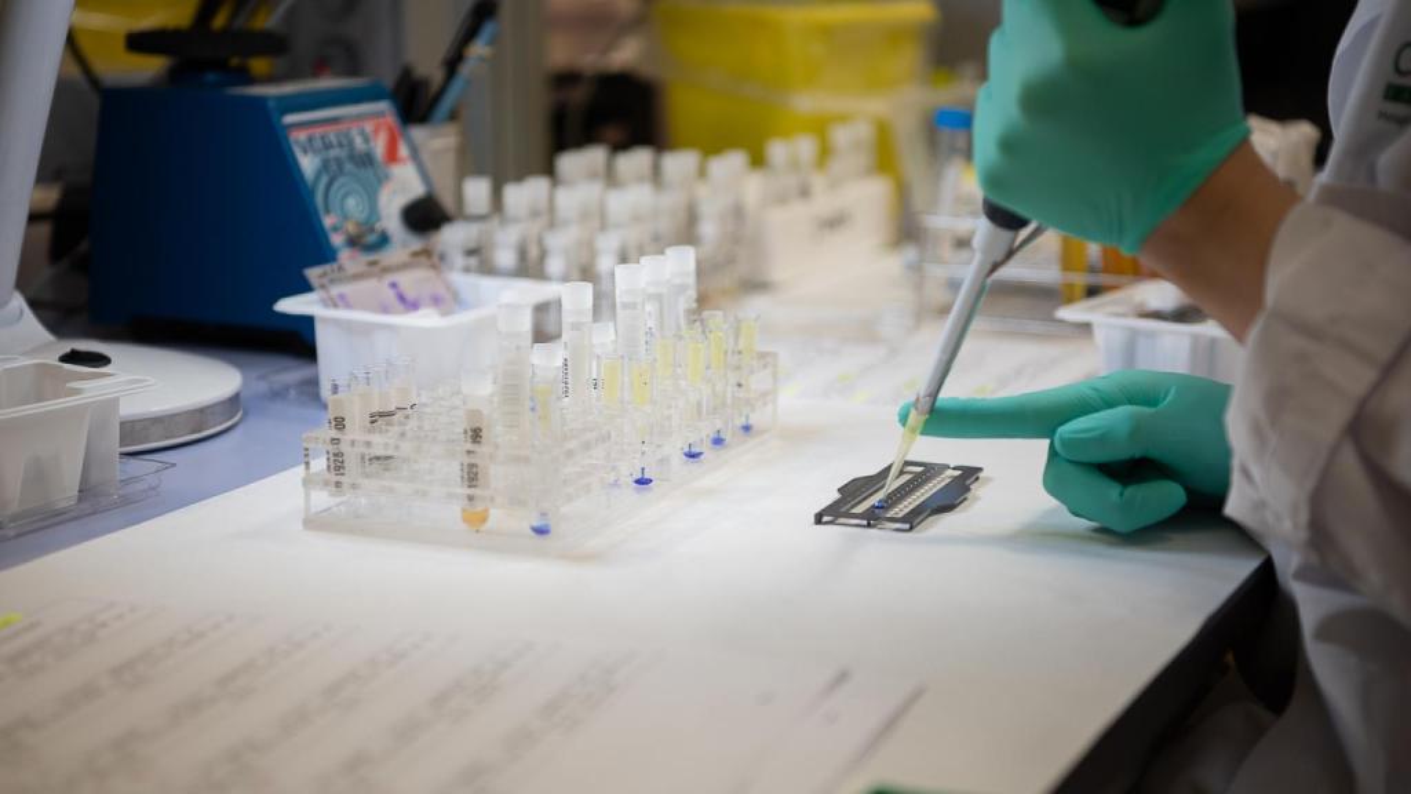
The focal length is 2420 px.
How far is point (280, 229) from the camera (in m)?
1.593
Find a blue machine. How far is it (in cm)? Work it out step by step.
Pixel: (241, 195)
Opposite edges: (93, 240), (411, 148)
Span in the image = sqrt((411 - 93)^2 + (240 - 148)^2) = 331 px
True span ≈ 22.3 cm
Depth = focal length * true span / span in the image = 2420 * 22.3 / 331 = 163.0 cm
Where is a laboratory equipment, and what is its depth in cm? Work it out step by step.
Pixel: (540, 426)
Opposite edges: (303, 480), (773, 371)
Span in the image = sqrt((773 - 303)^2 + (480 - 371)^2) = 482 px
True span ≈ 24.8 cm
Depth = focal length * true span / span in the image = 2420 * 24.8 / 482 = 124.5 cm
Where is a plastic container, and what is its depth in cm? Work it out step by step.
Pixel: (420, 330)
Opposite edges: (316, 343), (555, 313)
Span in the image = sqrt((555 - 316)^2 + (343 - 313)^2) = 241 px
True span ≈ 14.6 cm
Depth = focal length * true span / span in the image = 2420 * 14.6 / 241 = 146.6 cm
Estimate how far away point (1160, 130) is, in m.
1.107
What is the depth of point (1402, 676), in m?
1.104
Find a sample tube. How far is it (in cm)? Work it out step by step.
Pixel: (546, 434)
Opposite edges: (543, 534), (547, 343)
Span in the image = sqrt((547 - 543)^2 + (534 - 343)^2) = 191 px
True span ≈ 9.5 cm
Depth = focal length * true span / span in the image = 2420 * 9.5 / 191 = 120.4 cm
